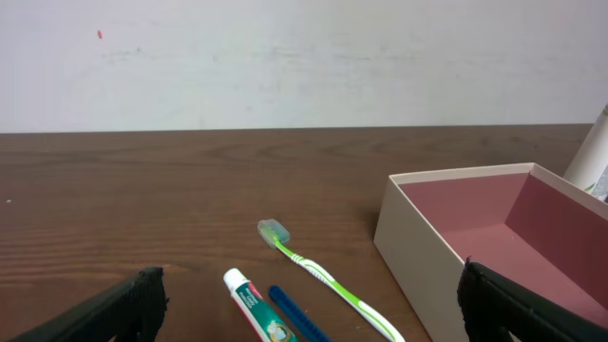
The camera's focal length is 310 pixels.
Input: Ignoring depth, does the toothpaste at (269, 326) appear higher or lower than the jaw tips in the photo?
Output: lower
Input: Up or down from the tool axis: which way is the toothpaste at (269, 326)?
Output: down
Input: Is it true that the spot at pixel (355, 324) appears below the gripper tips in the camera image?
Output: yes
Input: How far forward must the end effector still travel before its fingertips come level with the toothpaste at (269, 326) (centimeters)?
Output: approximately 9.2 centimeters
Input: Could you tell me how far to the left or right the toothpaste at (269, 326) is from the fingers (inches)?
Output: 1.1 inches to the left
